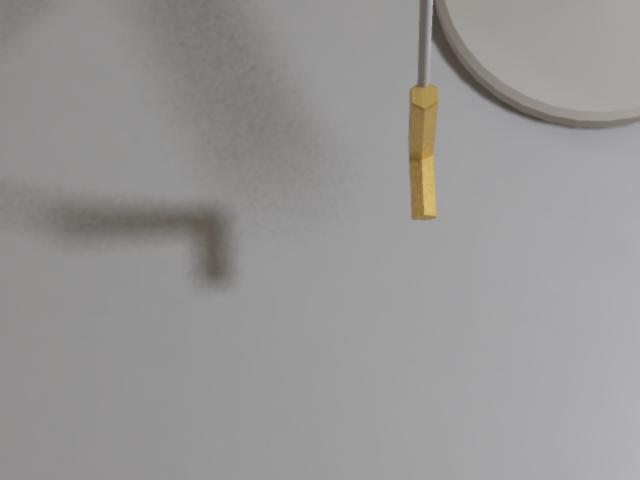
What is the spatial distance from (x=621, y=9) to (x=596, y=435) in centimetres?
17.5

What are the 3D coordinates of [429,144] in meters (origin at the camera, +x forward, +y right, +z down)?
(0.469, 0.035, -0.030)

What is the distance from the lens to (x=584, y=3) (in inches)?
23.99

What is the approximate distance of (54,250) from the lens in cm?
60.9

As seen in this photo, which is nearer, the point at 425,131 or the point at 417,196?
the point at 425,131

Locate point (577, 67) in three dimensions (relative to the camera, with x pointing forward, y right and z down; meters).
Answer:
(0.603, 0.105, -0.070)

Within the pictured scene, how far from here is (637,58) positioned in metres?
0.602

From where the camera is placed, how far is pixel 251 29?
63.0 cm

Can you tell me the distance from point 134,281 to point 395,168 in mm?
117

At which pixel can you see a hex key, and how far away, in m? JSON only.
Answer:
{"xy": [422, 150], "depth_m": 0.471}

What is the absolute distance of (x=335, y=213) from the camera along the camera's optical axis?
607 mm

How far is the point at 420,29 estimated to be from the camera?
38.7cm

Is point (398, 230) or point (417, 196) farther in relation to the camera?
point (398, 230)

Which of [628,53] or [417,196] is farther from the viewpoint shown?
[628,53]

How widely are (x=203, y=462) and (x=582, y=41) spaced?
230mm

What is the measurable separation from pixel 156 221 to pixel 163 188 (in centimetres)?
1.4

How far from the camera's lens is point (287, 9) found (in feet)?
2.071

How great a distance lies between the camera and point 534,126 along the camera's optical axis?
0.612 meters
